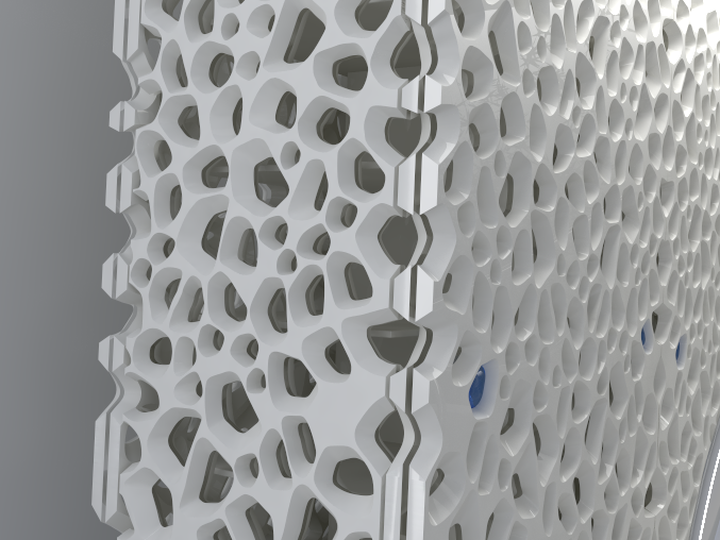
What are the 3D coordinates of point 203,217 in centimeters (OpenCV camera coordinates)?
(-48, -16, 293)

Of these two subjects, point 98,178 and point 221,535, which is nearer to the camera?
point 221,535

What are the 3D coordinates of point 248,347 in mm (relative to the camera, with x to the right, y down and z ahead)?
(-344, 238, 2929)

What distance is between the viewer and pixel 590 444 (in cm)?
350

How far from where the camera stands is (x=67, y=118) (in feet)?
13.9

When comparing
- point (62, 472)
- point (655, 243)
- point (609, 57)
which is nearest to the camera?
point (609, 57)

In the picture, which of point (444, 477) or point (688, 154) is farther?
point (688, 154)

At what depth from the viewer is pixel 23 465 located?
4.12 meters

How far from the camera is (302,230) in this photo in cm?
267

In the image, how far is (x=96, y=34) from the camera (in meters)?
4.33

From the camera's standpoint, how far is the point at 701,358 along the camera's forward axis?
4751 millimetres

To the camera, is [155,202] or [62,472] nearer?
[155,202]

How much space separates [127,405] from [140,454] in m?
0.18

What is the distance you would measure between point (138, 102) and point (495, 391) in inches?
58.6

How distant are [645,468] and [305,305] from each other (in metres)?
1.98

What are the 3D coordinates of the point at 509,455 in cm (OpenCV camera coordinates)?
(45, 56, 285)

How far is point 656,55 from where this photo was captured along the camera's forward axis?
3912 millimetres

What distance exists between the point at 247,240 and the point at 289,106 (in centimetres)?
98

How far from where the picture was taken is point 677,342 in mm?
4308

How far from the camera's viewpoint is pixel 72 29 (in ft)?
13.9

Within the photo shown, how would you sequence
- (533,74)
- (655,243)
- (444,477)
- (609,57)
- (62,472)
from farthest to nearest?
(62,472)
(655,243)
(609,57)
(533,74)
(444,477)

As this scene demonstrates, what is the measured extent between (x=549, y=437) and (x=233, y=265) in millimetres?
1208

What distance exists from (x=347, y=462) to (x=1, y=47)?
2.26 m
